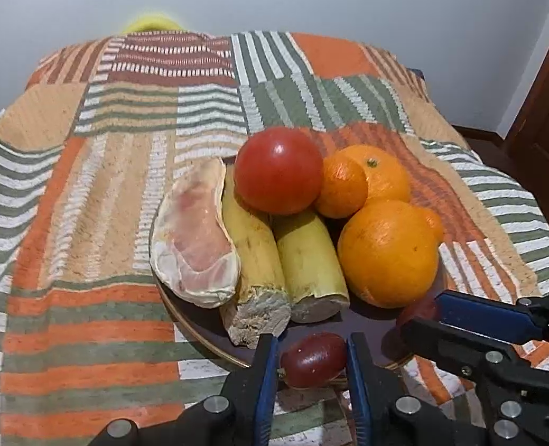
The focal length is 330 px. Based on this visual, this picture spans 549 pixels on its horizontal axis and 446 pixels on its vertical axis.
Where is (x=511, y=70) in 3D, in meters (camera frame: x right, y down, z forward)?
(1.383, -0.998, 1.435)

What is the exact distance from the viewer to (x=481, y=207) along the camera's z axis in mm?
283

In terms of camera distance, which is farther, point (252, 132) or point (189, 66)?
point (189, 66)

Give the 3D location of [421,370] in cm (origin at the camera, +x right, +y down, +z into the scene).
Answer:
(8.3, 8.3, 15.8)

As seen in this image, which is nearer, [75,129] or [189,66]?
[75,129]

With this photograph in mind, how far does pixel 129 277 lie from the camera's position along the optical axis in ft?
0.578

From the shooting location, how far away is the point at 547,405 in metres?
0.064

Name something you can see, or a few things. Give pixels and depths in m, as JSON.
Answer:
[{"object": "tomato", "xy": [279, 169], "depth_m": 0.157}, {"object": "striped bedspread", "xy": [49, 237], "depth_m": 0.186}, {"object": "dark red jujube", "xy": [314, 359], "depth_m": 0.105}]

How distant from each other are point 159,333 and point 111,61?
388 mm

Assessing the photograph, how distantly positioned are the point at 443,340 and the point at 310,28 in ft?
4.391

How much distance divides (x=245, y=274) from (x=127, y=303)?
0.076 metres

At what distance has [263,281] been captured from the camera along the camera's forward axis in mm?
140

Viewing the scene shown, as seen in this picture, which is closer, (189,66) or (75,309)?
(75,309)

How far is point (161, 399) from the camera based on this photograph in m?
0.132

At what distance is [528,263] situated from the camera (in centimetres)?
23.7

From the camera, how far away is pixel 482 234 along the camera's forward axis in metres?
0.252

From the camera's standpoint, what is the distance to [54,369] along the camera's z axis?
129 mm

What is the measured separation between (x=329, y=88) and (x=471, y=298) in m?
0.344
